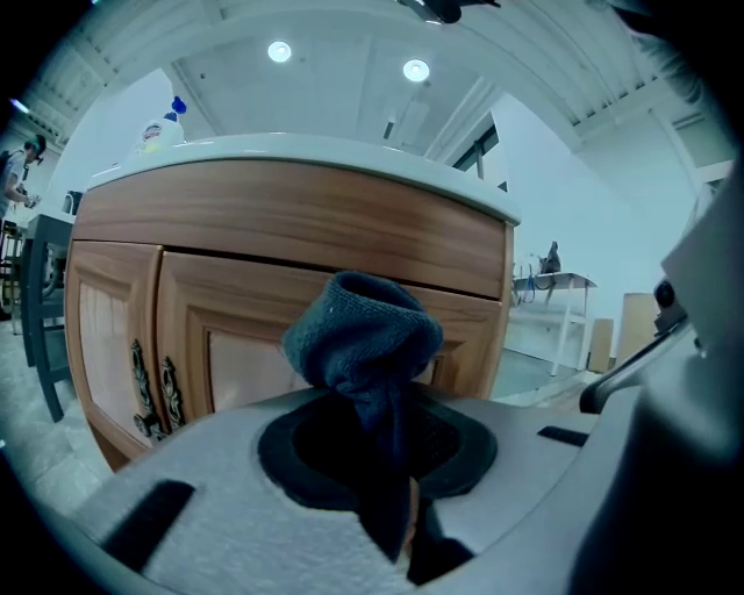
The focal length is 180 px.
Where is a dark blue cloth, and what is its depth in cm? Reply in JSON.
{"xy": [365, 337], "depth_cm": 7.5}
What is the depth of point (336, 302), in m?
0.073
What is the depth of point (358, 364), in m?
0.072
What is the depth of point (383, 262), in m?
0.111
